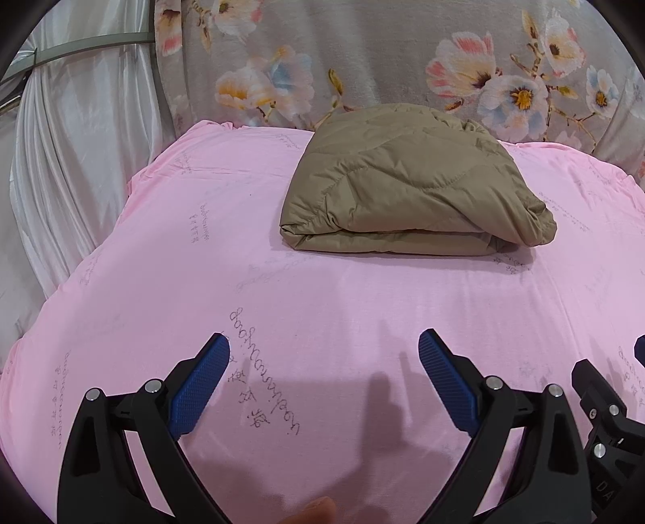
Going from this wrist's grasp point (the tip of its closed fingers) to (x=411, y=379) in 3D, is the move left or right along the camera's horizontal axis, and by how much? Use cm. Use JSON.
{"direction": "right", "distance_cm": 5.3}

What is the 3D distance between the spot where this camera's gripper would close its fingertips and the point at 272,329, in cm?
5.6

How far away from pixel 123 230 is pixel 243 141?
1.000 ft

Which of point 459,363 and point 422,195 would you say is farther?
point 422,195

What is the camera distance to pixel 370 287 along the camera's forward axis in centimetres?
19.4

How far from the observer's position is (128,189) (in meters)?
0.426

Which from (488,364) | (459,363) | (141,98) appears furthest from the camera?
(141,98)

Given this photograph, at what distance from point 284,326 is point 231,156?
0.381m

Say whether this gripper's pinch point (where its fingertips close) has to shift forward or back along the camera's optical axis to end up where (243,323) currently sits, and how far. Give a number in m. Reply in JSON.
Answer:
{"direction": "forward", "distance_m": 0.046}

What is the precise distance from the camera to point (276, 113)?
556 mm

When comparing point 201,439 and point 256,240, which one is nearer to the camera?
point 201,439

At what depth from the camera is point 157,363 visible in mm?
151

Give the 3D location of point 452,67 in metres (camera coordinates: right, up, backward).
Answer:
(0.287, 0.433, -0.364)

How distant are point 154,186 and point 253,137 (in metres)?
0.238

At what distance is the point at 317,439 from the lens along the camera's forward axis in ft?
0.356

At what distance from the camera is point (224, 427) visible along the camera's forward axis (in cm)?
11.4

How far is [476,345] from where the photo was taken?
13.8 centimetres

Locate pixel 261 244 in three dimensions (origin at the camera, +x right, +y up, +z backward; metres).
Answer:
(-0.066, 0.020, -0.258)

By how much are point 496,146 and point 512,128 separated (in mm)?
432

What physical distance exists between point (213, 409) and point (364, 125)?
0.935 feet

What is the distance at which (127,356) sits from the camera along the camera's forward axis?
153mm

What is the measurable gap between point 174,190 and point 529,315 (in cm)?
52.8

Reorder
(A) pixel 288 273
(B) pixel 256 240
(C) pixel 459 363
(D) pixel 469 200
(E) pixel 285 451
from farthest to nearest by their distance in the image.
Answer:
(B) pixel 256 240 → (A) pixel 288 273 → (D) pixel 469 200 → (E) pixel 285 451 → (C) pixel 459 363

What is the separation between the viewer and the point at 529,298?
15.5cm

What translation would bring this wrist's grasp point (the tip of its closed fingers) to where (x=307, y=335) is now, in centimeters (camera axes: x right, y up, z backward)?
(-1.0, -1.5, -3.4)

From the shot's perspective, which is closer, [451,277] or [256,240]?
[451,277]

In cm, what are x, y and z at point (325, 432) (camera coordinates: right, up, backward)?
(0.1, -9.2, -11.2)
